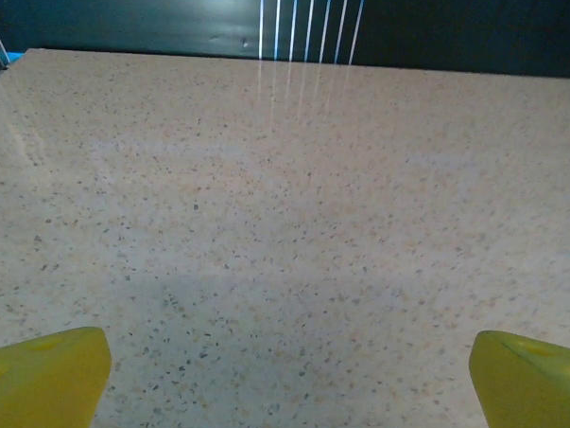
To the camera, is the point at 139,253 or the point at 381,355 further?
the point at 139,253

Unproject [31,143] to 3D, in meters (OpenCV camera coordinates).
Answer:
(-0.213, -0.059, 0.306)

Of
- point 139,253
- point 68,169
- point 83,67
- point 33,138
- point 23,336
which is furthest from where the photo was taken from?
point 83,67

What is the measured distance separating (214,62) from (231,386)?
36.3 centimetres

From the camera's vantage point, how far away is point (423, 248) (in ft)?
0.844

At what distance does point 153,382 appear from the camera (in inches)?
7.26

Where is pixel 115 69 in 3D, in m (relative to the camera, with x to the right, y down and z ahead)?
(-0.187, -0.159, 0.402)

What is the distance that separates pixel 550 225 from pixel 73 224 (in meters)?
0.352

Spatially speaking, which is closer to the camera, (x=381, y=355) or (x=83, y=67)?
(x=381, y=355)

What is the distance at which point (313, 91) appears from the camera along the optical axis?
397mm

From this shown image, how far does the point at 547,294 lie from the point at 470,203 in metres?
0.086

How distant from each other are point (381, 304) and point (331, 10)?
343 mm

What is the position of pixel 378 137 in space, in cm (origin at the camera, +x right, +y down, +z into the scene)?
(8.8, -7.2, 34.7)

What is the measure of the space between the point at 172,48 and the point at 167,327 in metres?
0.360

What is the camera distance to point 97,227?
24.9cm

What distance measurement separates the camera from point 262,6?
41.0 centimetres

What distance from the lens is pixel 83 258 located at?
0.762ft

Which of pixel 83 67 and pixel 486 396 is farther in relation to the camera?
pixel 83 67

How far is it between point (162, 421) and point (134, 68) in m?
0.367

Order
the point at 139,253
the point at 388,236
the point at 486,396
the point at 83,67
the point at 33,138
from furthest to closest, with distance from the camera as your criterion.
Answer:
the point at 83,67
the point at 33,138
the point at 388,236
the point at 139,253
the point at 486,396

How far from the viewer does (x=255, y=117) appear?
1.164 ft

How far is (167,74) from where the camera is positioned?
0.402m

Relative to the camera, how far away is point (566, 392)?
63mm
